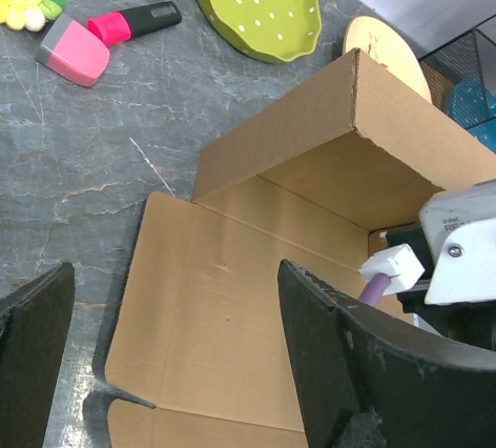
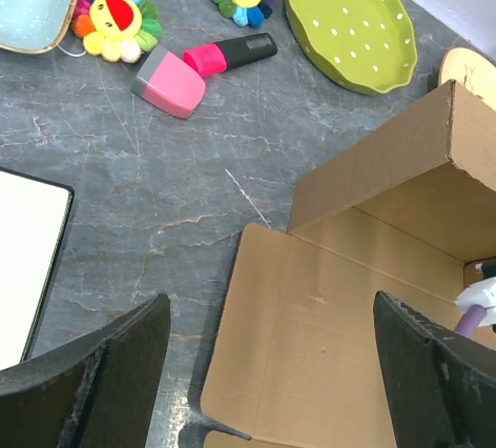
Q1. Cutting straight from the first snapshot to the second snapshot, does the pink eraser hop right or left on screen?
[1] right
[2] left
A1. 1

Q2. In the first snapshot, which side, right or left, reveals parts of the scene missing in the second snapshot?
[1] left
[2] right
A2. 2

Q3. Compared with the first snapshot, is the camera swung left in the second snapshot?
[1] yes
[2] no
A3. 1

